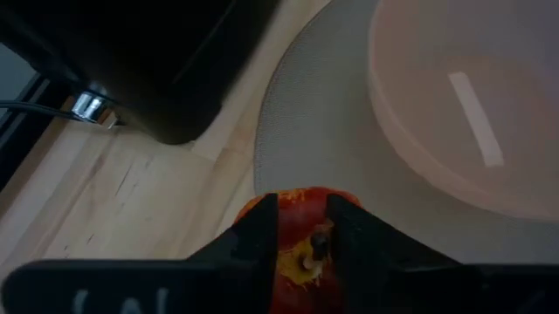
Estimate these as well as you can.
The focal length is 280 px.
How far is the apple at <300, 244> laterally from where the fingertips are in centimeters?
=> Left: 0.3 cm.
